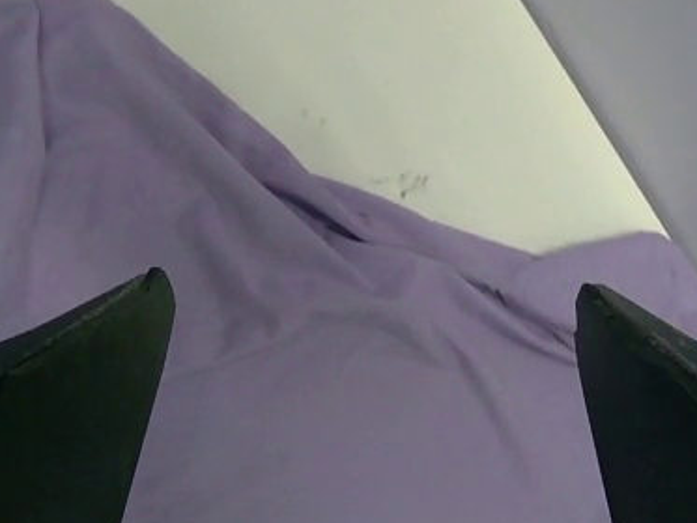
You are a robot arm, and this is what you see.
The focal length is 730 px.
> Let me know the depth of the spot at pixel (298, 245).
43.4 cm
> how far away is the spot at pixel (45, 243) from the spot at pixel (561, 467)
37.6 cm
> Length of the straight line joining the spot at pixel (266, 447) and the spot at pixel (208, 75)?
21.1 cm
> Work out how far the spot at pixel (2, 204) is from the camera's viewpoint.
35.9 cm
